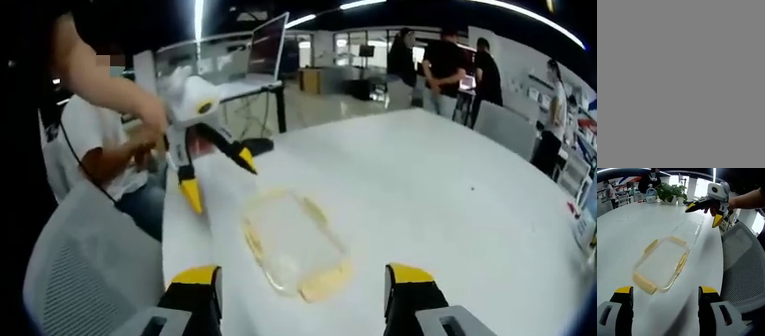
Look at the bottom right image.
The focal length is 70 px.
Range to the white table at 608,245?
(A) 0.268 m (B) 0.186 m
B
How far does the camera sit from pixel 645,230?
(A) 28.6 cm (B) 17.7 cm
A
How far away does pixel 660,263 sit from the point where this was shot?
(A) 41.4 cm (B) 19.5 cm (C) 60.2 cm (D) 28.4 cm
B
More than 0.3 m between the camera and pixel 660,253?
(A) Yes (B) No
B
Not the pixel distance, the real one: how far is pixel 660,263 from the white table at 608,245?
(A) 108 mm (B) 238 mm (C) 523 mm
B
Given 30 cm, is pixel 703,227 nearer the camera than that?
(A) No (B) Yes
A
